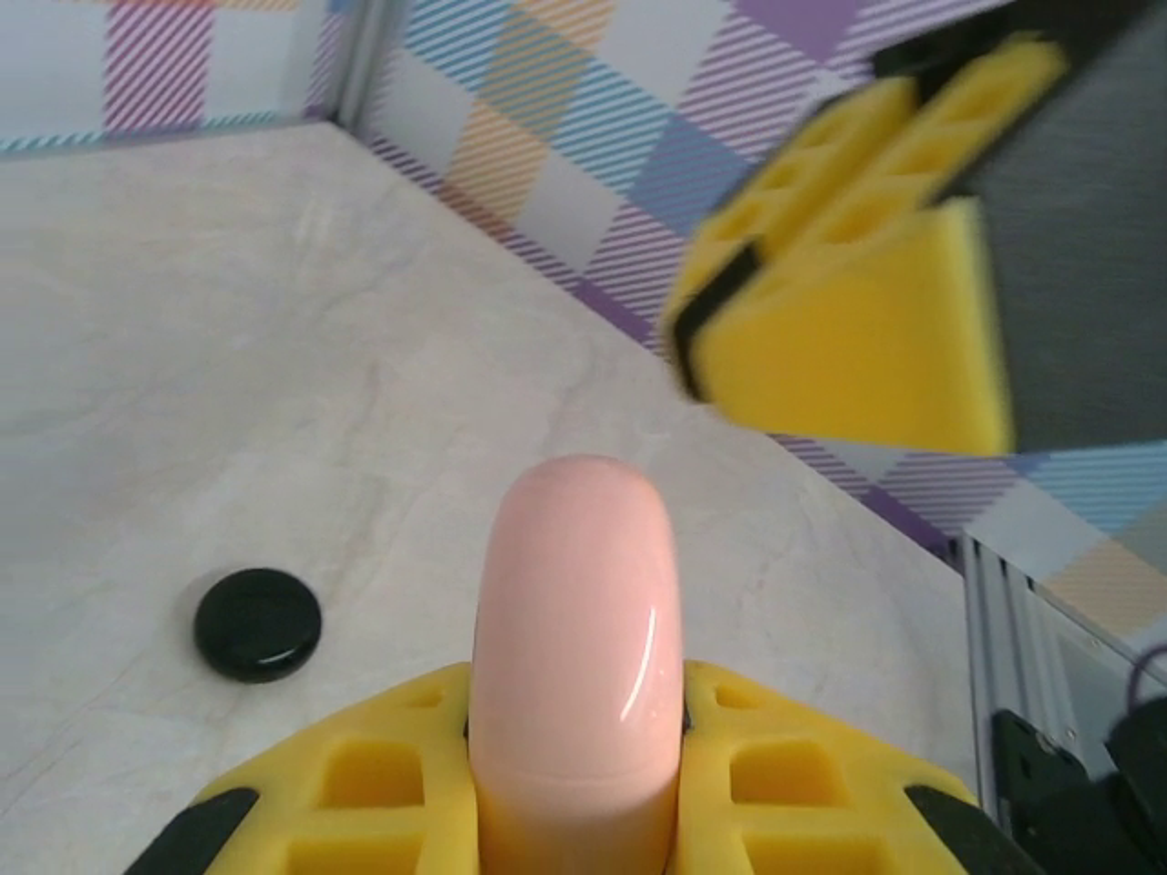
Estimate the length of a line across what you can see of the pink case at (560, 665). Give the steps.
Real span ~ 1.9 cm
Opposite edges: (471, 665), (682, 665)
Apparent span = 682 - 471 = 211 px
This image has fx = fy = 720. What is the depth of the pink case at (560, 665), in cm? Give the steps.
Depth = focal length * real span / apparent span = 720 * 1.9 / 211 = 6.5 cm
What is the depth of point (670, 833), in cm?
6.3
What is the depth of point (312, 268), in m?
0.499
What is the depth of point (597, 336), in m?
0.616
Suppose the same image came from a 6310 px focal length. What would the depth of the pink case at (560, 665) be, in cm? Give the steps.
Depth = focal length * real span / apparent span = 6310 * 1.9 / 211 = 56.8 cm
